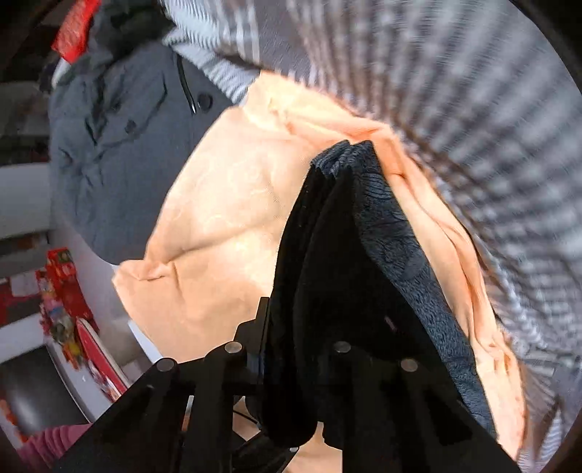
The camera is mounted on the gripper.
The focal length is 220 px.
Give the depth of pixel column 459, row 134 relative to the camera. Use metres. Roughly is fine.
Roughly 0.09 metres from the viewpoint.
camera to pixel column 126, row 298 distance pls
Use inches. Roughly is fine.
Depth: 13 inches.
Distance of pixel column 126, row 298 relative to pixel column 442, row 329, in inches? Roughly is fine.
I'd say 18 inches.
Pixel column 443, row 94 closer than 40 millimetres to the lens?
no
